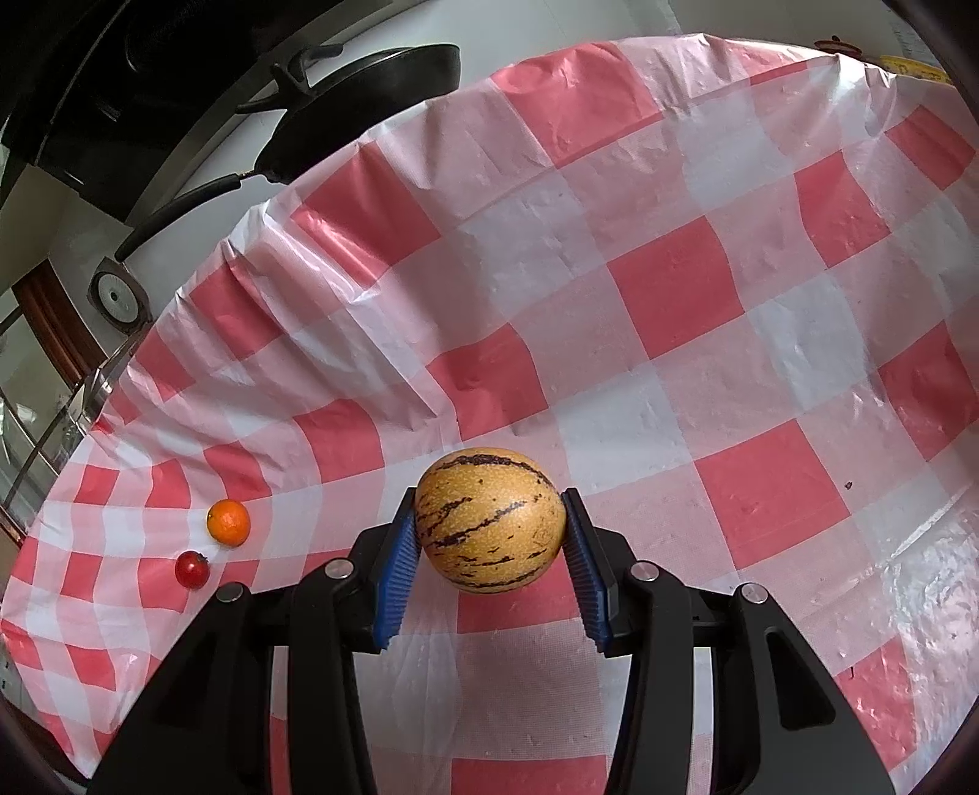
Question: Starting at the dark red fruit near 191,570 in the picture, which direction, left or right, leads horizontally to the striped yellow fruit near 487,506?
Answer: right

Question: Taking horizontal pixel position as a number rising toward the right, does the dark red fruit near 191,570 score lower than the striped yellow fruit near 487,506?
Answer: yes

